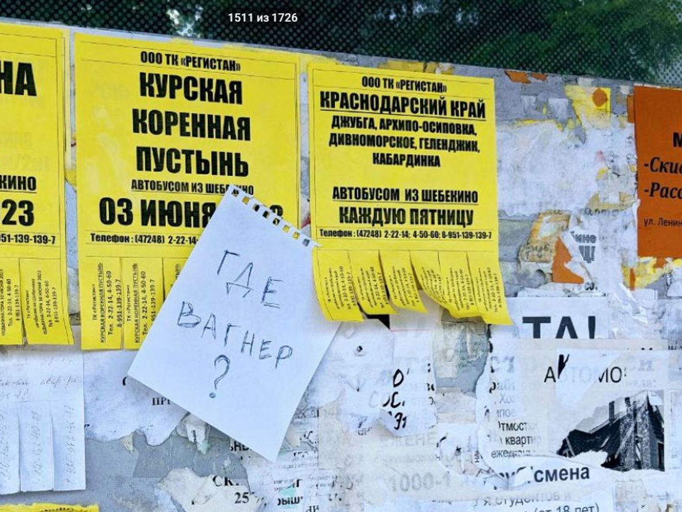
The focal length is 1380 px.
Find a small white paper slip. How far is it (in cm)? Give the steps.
Location: (239, 326)
Edge pixels: (226, 434), (256, 200)
Size in the image = sqrt((256 - 226)**2 + (434 - 200)**2) = 236 px
True size ~ 21.3 cm
Distance = focal length * true size / size in the image = 1380 * 21.3 / 236 = 124.6 cm
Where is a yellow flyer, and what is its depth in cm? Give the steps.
Location: (169, 163)
Edge pixels: (83, 345), (228, 49)
Size in the image = sqrt((228 - 83)**2 + (345 - 49)**2) = 330 px
True size ~ 29.3 cm
Distance = focal length * true size / size in the image = 1380 * 29.3 / 330 = 122.5 cm
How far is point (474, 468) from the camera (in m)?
1.337
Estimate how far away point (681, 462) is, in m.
1.413
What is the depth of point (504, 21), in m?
1.398
